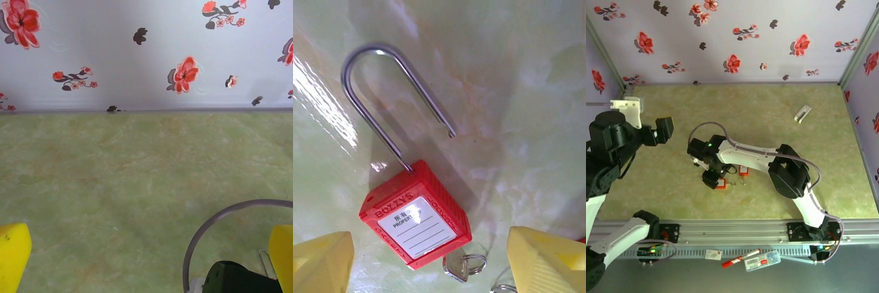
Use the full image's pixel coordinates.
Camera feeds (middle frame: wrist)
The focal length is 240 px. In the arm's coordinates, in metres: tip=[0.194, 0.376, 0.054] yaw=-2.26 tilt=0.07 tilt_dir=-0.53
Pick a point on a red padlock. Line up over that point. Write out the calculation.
Red padlock: pixel (414, 223)
Going straight down, the gripper lands at: (429, 207)
Gap right in the picture ≈ -0.008 m
Gap up in the picture ≈ -0.009 m
Picture right, in the arm's axes = (cos(yaw), sin(yaw)) = (cos(-2.26), sin(-2.26)) = (-0.636, -0.772)
Picture up, in the arm's axes = (-sin(yaw), cos(yaw)) = (0.772, -0.636)
Move = gap right × picture right + gap up × picture up = -0.008 × (-0.636, -0.772) + (-0.009) × (0.772, -0.636) = (-0.002, 0.012) m
New position = tip + move = (0.194, 0.376) + (-0.002, 0.012) = (0.192, 0.388) m
Length of the move = √((-0.002)² + 0.012²) = 0.012 m
Lined up to begin with (within 0.02 m)? 0.012 < 0.02, so yes
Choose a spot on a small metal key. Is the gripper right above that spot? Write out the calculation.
Small metal key: pixel (455, 267)
Going straight down, the gripper lands at: (429, 207)
Gap right in the picture ≈ 0.016 m
Gap up in the picture ≈ -0.058 m
Picture right, in the arm's axes = (cos(yaw), sin(yaw)) = (cos(-2.26), sin(-2.26)) = (-0.636, -0.772)
Picture up, in the arm's axes = (-sin(yaw), cos(yaw)) = (0.772, -0.636)
Move = gap right × picture right + gap up × picture up = 0.016 × (-0.636, -0.772) + (-0.058) × (0.772, -0.636) = (-0.055, 0.025) m
New position = tip + move = (0.194, 0.376) + (-0.055, 0.025) = (0.139, 0.401) m
Length of the move = √((-0.055)² + 0.025²) = 0.060 m
Lined up (within 0.02 m)? 0.060 ≥ 0.02, so no
